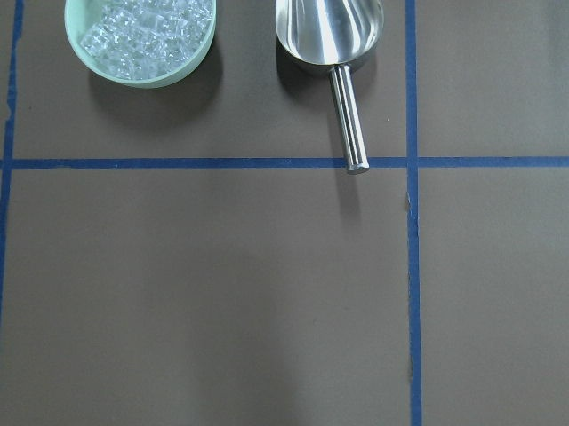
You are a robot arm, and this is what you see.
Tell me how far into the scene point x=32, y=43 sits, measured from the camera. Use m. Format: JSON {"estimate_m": 0.421}
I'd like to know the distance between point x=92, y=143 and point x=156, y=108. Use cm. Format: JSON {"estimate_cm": 7.3}
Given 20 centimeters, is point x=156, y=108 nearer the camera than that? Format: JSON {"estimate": false}
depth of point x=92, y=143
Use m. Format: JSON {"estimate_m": 0.409}
